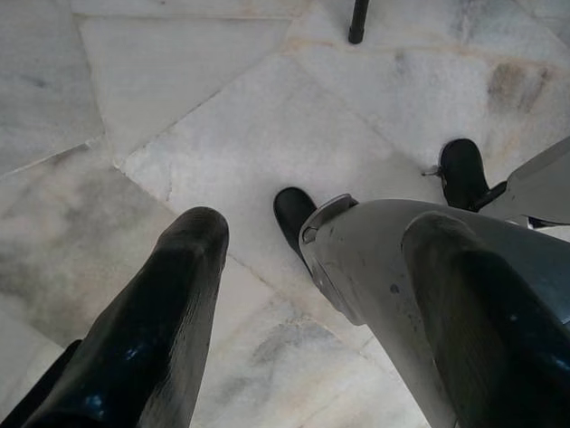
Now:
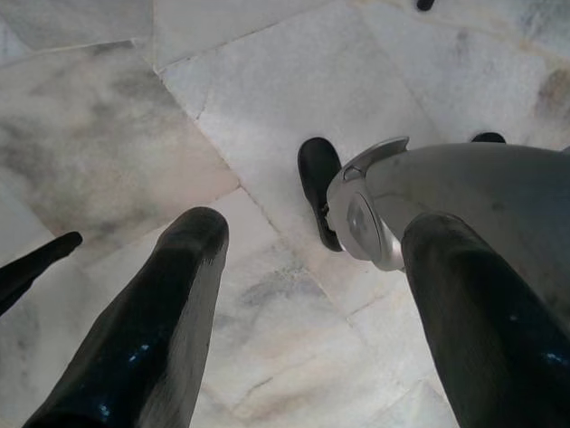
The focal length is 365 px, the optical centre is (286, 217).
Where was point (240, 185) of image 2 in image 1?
hidden
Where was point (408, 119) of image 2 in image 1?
[369, 148]
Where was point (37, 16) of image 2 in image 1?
out of view
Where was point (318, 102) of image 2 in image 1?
[279, 155]
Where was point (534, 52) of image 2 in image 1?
[472, 54]
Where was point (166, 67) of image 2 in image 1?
[124, 159]
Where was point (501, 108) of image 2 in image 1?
[456, 113]
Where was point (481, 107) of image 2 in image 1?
[436, 117]
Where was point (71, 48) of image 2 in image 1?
[31, 165]
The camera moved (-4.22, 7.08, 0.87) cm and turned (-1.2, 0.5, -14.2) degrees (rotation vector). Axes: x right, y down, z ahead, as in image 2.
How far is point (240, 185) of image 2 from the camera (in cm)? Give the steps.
Match in image 1: hidden, so can't triangulate
Depth: about 59.6 cm
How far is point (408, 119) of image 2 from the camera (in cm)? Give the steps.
Match in image 1: (369, 148)
Lens distortion: small
With the camera's turn undone = (369, 148) rotated by (1.2, -0.5, 14.2) degrees = (381, 162)
Disparity in y = 162 - 119 = 43 px
Pixels from centre = 162 - 217 = -55 px
Depth = (focal length * move down - pixels from centre * move ahead) / disparity = (365 * 7.08 - (-55) * 0.87) / 43 = (2584.2 - (-47.85)) / 43 = 2632.05 / 43 = 61.2 cm
